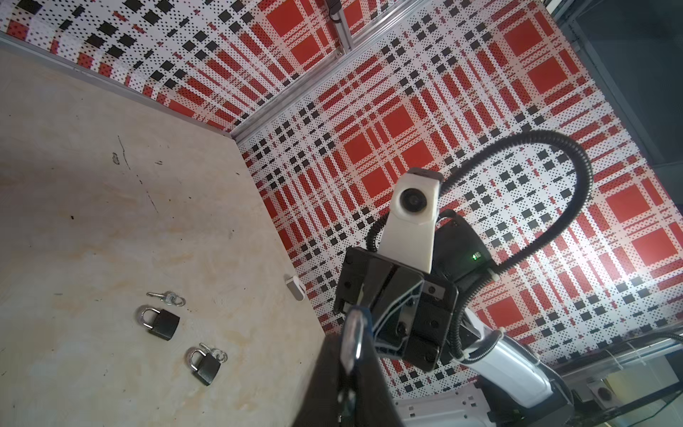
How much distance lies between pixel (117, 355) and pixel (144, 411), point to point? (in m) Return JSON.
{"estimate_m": 0.071}
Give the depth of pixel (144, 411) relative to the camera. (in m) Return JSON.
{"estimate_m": 0.285}
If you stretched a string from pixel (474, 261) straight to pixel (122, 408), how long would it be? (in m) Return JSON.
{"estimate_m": 0.420}
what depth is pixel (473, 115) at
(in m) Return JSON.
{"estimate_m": 0.671}
